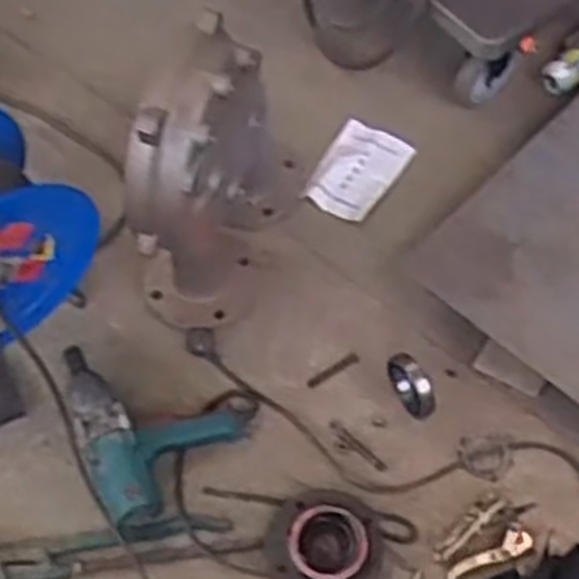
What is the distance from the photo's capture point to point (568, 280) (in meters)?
1.440

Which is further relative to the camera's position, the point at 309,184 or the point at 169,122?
the point at 309,184

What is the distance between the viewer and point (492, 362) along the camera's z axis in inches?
57.60

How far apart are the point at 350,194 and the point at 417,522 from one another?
1.754 ft

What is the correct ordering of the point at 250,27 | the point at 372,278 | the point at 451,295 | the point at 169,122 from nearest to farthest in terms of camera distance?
the point at 169,122, the point at 451,295, the point at 372,278, the point at 250,27

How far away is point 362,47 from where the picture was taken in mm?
1700

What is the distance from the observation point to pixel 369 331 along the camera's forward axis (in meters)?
1.499

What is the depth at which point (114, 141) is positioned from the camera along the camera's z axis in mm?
1659

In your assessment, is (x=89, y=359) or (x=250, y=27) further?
(x=250, y=27)

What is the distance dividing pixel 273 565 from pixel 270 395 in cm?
24.5

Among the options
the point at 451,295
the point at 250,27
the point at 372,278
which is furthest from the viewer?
the point at 250,27

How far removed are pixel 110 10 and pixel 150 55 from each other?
0.509 ft

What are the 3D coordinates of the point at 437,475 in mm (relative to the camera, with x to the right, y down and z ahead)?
(202, 253, 1360)

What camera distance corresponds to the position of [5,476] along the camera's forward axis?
54.03 inches

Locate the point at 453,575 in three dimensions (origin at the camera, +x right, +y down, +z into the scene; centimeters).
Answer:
(21.3, 37.0, 129.1)

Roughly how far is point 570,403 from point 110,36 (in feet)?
3.310

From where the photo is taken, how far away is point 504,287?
4.648 feet

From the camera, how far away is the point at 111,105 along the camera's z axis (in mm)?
1671

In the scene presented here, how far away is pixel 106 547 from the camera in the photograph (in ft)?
4.313

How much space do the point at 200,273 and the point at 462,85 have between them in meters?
0.548

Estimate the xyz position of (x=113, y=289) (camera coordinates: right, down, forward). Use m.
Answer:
(-0.259, 0.000, 1.506)

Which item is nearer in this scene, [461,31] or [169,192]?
[169,192]

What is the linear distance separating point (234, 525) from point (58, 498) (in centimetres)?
23.6
